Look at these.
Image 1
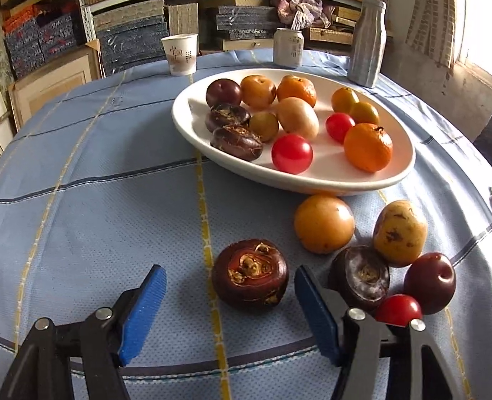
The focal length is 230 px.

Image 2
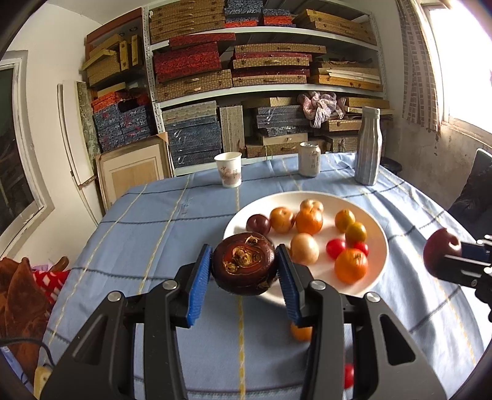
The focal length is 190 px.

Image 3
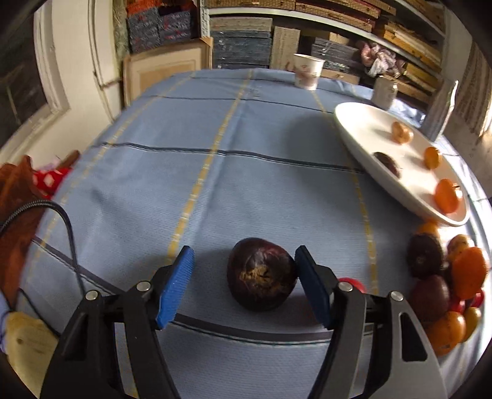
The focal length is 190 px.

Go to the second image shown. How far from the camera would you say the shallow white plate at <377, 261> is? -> 20.6 cm.
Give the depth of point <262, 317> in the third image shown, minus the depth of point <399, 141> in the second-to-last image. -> -106.2 cm.
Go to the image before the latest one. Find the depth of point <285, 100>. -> 125.2 cm.
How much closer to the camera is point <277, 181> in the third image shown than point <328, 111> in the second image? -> 97.0 cm.
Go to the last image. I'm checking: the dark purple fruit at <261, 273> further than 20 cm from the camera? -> No.
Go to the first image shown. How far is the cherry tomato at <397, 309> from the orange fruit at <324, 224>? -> 6.6 cm.
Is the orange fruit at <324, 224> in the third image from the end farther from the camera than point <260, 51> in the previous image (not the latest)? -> No.
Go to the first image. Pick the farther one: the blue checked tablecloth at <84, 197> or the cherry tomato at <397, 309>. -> The blue checked tablecloth.
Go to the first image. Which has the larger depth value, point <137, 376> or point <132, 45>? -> Point <132, 45>.
